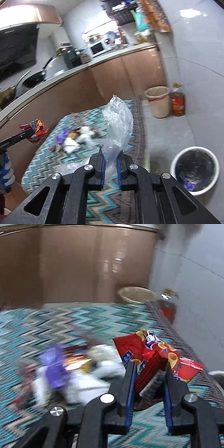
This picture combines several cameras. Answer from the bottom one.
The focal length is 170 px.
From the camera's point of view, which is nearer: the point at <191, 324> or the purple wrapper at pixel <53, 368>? the purple wrapper at pixel <53, 368>
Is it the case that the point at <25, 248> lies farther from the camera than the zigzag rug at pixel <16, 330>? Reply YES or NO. YES
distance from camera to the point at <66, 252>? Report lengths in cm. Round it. 112 centimetres
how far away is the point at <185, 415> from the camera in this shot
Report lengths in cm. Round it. 7 centimetres
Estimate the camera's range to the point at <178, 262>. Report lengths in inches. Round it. 42 inches
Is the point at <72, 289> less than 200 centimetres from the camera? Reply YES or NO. YES
